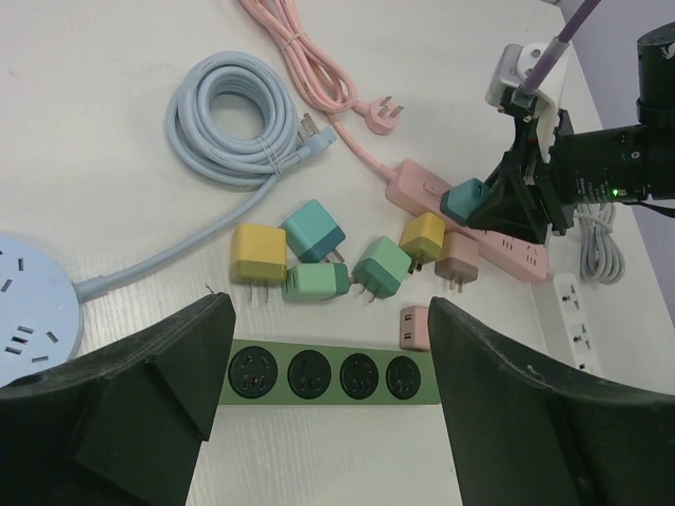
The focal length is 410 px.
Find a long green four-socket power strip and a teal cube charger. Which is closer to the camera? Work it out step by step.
Long green four-socket power strip: pixel (322, 373), depth ≈ 32.2 cm
Teal cube charger: pixel (314, 230), depth ≈ 35.5 cm
Depths: 32.2 < 35.5
Answer: long green four-socket power strip
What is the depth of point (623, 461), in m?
0.050
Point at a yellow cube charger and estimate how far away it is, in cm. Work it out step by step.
Location: (258, 255)
Opposite edges: (257, 283), (260, 225)
Apparent span = √((260 - 257)² + (283 - 225)²) = 58 px
True span ≈ 4.7 cm
Depth = focal length · true span / apparent span = 410 · 4.7 / 58 = 33.2 cm
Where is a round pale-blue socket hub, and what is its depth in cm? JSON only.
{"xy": [30, 308], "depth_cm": 24.3}
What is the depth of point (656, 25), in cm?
67.7
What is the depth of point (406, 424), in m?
0.381
